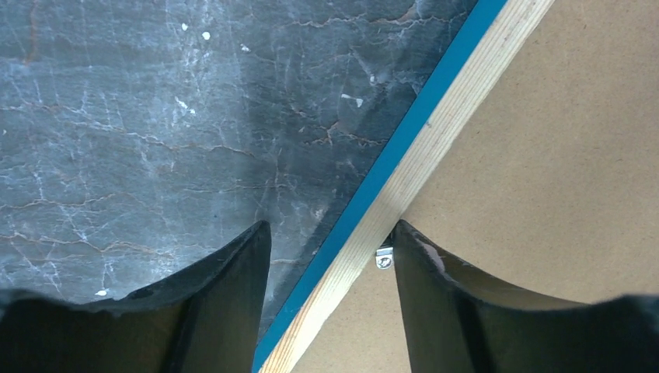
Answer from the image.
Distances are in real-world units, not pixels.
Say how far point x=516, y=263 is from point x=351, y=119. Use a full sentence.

Measured in 3D, the distance from point x=516, y=263 to point x=351, y=119 is 4.7 inches.

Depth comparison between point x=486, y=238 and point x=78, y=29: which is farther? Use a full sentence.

Between point x=486, y=238 and point x=78, y=29, the more distant from the lens is point x=486, y=238.

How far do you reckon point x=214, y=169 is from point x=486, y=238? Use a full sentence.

The direct distance between point x=214, y=169 and point x=486, y=238 works out to 5.3 inches.

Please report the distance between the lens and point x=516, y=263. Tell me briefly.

The distance from the camera to point x=516, y=263 is 7.0 inches.

